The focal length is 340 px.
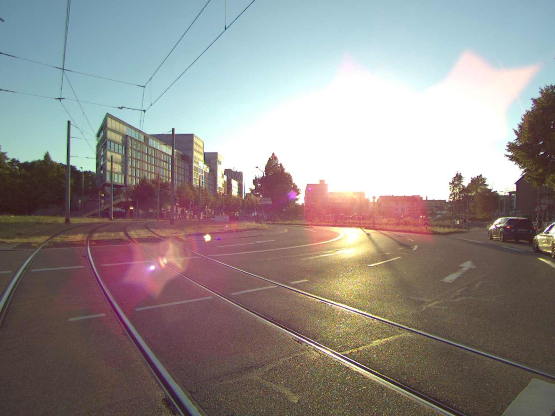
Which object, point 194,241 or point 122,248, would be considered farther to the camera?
point 194,241

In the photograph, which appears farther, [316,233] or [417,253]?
[316,233]

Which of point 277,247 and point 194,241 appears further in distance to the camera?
point 194,241

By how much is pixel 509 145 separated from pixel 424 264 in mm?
21648

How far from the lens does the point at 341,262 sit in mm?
9018

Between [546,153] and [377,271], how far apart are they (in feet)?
73.7

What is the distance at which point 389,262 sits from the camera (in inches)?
373

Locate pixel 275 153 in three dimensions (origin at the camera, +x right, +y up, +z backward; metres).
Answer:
(-0.47, 11.99, -78.45)

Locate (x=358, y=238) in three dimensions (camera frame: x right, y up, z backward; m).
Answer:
(4.00, -1.45, -17.18)

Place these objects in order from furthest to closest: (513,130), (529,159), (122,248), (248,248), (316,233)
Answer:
(513,130)
(529,159)
(316,233)
(248,248)
(122,248)

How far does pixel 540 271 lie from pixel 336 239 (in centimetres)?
801

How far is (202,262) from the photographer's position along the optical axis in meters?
8.32

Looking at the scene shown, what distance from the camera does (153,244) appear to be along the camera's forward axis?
11399 millimetres

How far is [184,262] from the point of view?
27.3 feet

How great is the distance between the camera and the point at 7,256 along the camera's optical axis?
27.0 ft

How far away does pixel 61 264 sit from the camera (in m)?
7.55

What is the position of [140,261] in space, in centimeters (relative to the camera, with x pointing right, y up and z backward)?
(-336, -126, -817)

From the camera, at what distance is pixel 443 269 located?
8.64 metres

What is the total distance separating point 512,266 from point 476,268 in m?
1.23

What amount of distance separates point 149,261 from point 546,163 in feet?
85.6

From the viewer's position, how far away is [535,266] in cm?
972

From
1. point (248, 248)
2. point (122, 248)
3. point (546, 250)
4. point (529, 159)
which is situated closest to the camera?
point (122, 248)

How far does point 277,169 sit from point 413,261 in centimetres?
6696
